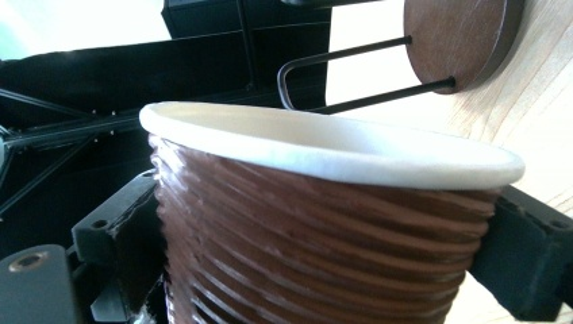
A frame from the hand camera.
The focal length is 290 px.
**Question:** please estimate depth for pixel 550,239
Use cm. Round it.
**Answer:** Roughly 6 centimetres.

**Question:** So how far away from us is pixel 75,276 in this picture? Use cm. Round it.
**Answer:** The depth is 6 centimetres.

**Question:** How far do you reckon pixel 550,239 is from pixel 425,141? Use cm. Round it.
**Answer:** Around 6 centimetres, point to point.

**Question:** How much further away from here is pixel 425,141 than pixel 545,247? Use cm. Round it.
**Answer:** Pixel 425,141 is farther by 6 centimetres.

